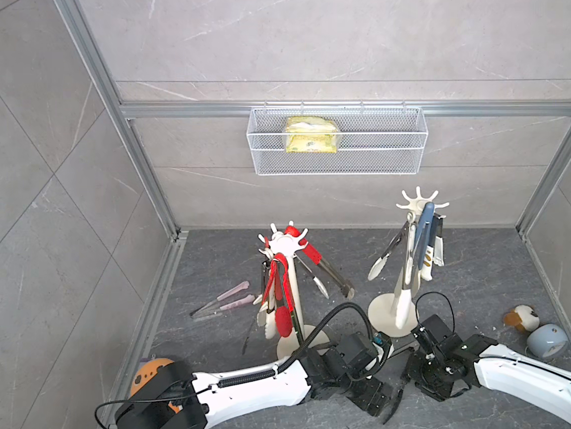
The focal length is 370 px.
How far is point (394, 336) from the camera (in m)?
0.976
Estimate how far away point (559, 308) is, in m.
1.095
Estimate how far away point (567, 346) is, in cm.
89.5
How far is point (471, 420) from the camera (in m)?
0.845
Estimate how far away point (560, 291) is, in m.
1.109
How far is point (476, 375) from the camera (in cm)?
61.2
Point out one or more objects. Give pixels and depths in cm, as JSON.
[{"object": "red handled steel tongs", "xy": [344, 287], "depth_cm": 85.3}]
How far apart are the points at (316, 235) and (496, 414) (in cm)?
71.7
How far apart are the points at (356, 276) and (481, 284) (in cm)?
37.4
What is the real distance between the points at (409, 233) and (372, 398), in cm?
32.5
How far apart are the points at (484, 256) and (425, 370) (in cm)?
55.2
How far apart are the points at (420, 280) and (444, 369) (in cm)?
21.2
